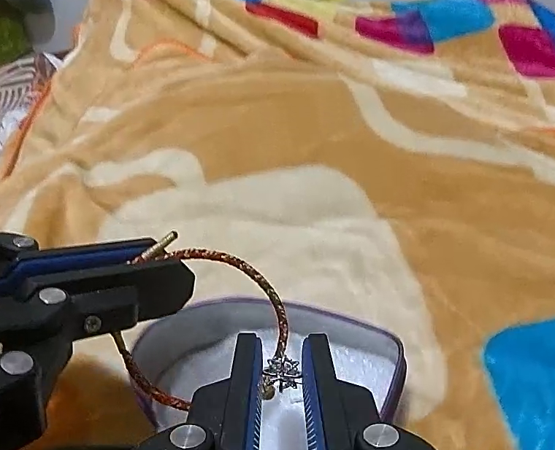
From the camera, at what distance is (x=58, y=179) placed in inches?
11.63

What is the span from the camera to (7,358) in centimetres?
7.6

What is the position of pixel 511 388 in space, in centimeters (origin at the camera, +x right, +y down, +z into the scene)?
(9.7, 6.7, 16.0)

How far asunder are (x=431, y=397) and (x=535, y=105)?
1.400 feet

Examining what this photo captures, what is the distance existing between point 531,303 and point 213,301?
0.483 feet

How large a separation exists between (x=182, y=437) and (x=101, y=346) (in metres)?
0.140

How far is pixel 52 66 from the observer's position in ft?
2.922

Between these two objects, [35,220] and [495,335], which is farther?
[35,220]

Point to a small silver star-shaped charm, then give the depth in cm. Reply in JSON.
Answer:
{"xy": [282, 373], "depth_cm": 15.7}

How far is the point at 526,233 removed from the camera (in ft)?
0.726

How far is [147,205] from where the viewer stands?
27.7 cm

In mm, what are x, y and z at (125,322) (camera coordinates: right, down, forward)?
(-42, 27, 117)

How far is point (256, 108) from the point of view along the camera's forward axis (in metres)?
0.309

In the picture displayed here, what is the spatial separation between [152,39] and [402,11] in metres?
0.382

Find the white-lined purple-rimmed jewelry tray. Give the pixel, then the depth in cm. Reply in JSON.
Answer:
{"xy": [360, 365], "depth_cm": 15.2}

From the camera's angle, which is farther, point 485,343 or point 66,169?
point 66,169

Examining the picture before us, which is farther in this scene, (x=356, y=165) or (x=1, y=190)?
(x=1, y=190)

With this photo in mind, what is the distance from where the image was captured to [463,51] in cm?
55.3

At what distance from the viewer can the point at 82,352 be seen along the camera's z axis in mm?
194
